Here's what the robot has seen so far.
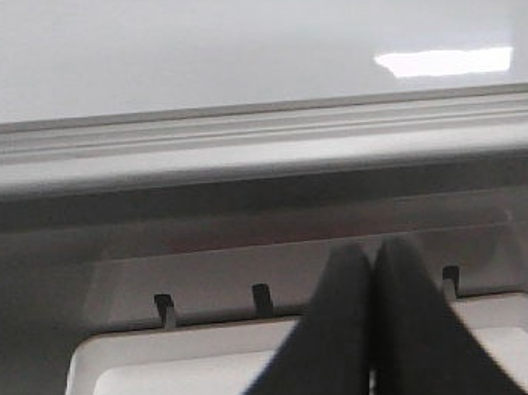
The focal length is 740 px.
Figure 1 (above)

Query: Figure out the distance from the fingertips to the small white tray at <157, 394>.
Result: approx. 0.238 m
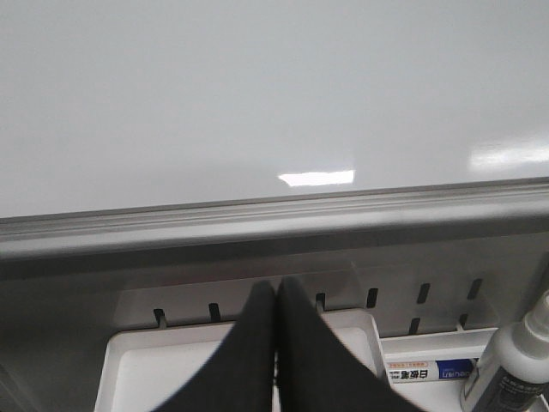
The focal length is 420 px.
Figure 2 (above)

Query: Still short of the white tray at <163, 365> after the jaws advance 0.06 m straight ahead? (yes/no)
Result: yes
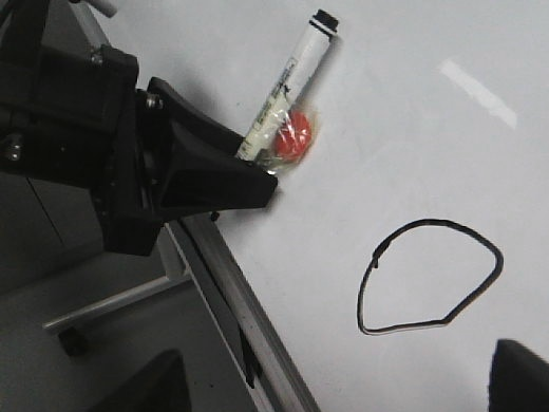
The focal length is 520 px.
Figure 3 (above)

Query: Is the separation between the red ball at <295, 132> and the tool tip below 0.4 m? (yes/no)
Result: yes
